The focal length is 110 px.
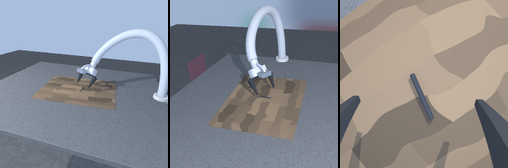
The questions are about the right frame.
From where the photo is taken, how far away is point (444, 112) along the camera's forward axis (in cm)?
12.6

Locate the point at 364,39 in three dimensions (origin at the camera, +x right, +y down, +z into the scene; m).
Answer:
(-0.085, -0.062, 0.134)

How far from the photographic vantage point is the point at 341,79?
130 millimetres

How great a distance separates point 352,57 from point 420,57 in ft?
0.319

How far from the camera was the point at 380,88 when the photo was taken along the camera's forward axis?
0.422 feet

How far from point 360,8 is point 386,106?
16.9cm

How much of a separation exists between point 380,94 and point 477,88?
0.389 feet

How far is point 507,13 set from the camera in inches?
5.51

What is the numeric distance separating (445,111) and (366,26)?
0.164 meters

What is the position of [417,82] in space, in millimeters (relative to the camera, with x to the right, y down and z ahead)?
(-8, -1, 124)

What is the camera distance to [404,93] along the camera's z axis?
12.8 cm

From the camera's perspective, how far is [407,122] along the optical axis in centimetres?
12.5

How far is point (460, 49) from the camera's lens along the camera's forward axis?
133 mm

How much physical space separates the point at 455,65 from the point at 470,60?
21mm

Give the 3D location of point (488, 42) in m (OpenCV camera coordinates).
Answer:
(0.092, -0.060, 0.134)

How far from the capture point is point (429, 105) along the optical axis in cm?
12.7

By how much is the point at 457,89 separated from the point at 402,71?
6.8cm

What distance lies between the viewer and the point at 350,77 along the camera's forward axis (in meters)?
0.130
